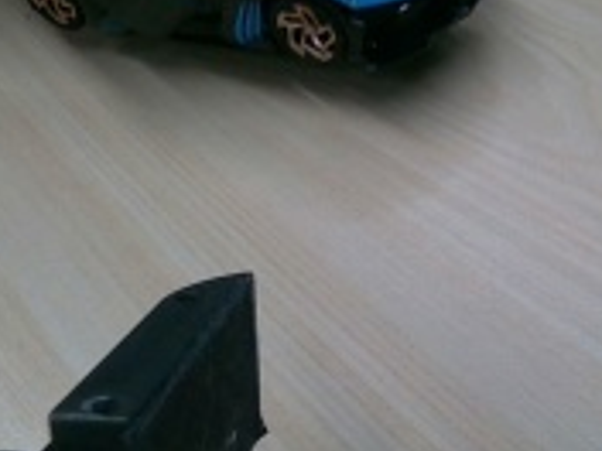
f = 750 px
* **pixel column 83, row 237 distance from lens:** 20.0 cm.
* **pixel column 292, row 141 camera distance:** 20.7 cm.
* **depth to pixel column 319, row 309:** 16.8 cm.
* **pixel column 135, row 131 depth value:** 22.4 cm.
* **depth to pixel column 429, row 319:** 16.0 cm.
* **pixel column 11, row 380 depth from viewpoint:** 17.4 cm.
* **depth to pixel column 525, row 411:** 14.0 cm.
